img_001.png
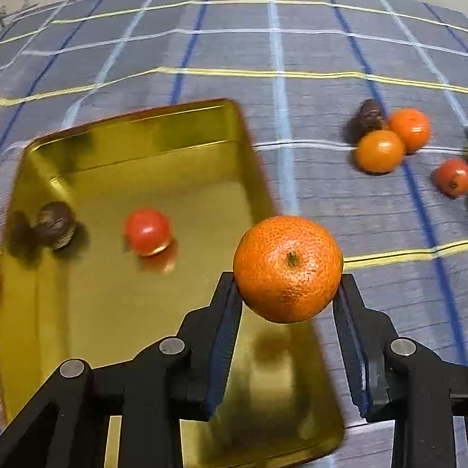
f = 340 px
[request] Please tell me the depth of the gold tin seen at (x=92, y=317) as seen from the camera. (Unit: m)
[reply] 0.184 metres or so.
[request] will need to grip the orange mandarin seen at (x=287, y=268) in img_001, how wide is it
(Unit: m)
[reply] That'd be about 0.035 metres.
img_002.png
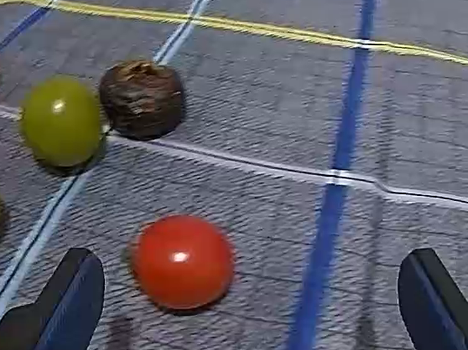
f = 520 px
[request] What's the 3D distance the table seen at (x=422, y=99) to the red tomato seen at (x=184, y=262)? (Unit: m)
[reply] About 0.161 metres, straight-line.
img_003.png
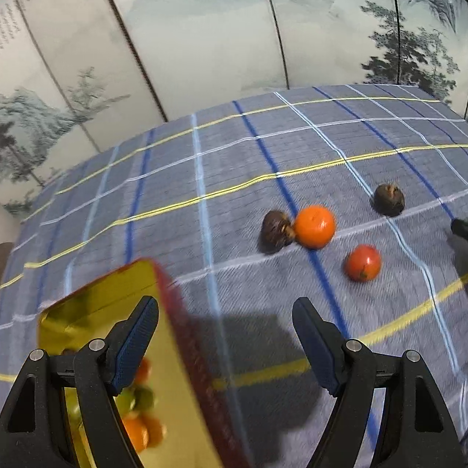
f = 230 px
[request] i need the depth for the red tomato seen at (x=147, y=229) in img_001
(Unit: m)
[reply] Somewhere near 0.198 metres.
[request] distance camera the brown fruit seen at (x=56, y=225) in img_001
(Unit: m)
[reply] Maybe 0.196 metres.
